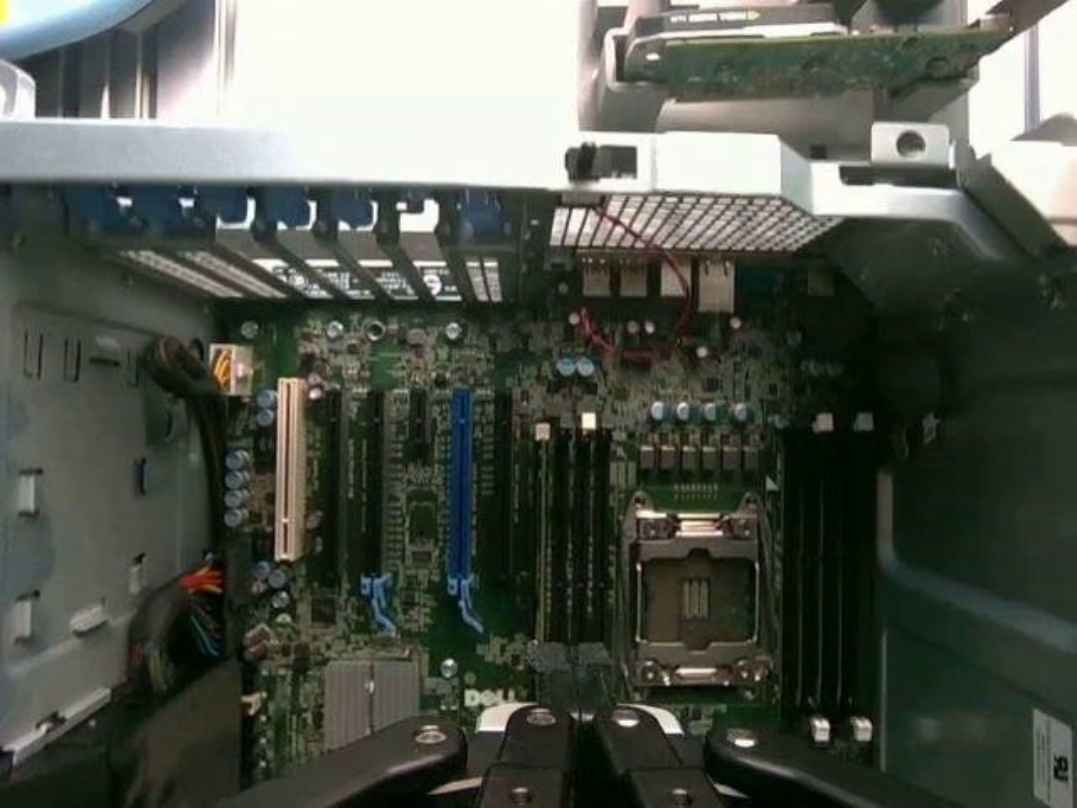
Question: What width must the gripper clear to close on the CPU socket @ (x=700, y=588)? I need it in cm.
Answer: 6.8

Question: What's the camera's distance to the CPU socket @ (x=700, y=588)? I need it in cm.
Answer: 32.8

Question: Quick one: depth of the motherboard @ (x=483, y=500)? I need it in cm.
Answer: 32.8

